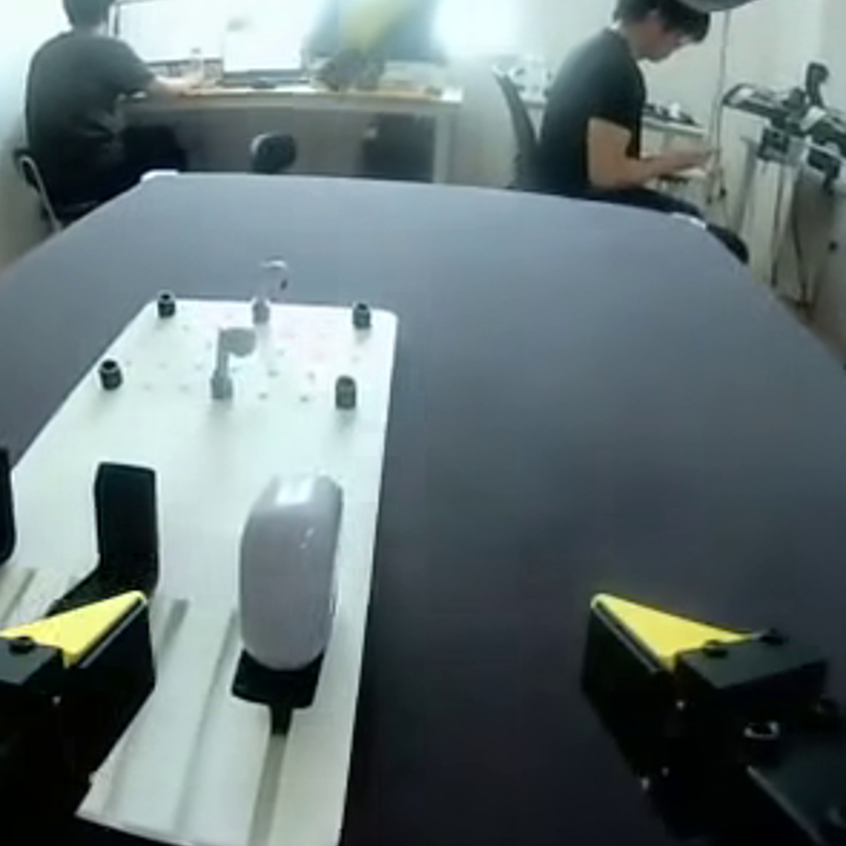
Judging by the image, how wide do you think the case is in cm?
2.3 cm
